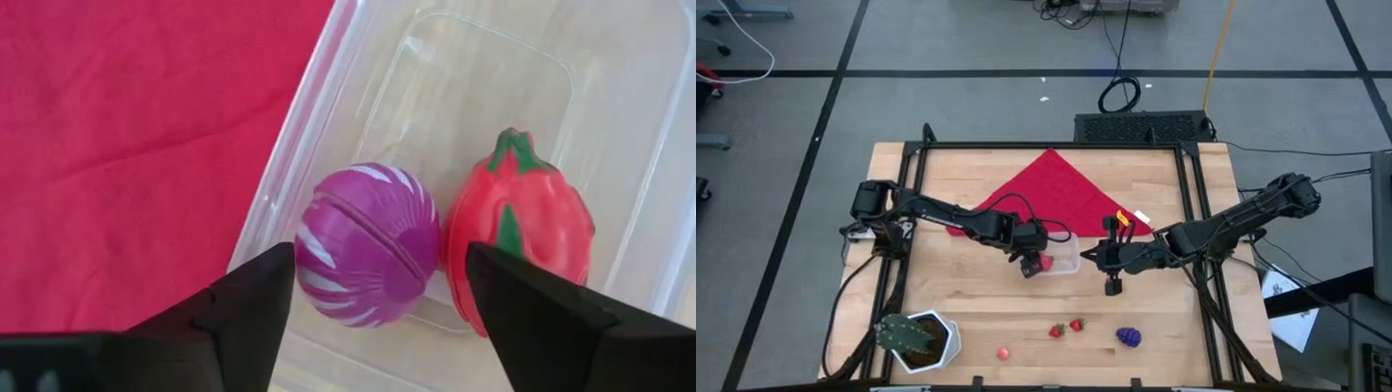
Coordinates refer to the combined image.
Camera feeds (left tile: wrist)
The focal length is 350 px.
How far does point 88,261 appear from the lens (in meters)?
0.141

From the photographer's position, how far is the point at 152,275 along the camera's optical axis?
0.142 meters

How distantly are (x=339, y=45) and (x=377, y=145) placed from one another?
0.047 metres

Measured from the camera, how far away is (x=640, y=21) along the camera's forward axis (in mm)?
159

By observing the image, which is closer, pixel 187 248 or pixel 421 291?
pixel 421 291

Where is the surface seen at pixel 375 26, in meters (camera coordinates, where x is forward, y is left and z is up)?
(0.155, -0.011, 0.076)

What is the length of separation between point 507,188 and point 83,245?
16.1 centimetres

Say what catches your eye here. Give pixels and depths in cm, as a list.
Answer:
- purple white-striped ball (368, 245): 10.3 cm

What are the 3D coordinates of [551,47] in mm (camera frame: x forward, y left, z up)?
(157, -90, 68)

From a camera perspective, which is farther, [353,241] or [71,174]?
[71,174]

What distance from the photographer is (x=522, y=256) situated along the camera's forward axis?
0.340 ft

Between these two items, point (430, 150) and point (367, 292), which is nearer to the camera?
point (367, 292)

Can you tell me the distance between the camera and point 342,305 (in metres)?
0.104

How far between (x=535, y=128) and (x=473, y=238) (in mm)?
74

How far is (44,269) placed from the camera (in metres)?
0.140

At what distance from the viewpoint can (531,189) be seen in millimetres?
108

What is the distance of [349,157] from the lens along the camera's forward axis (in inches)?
5.97

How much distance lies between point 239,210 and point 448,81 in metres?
0.106
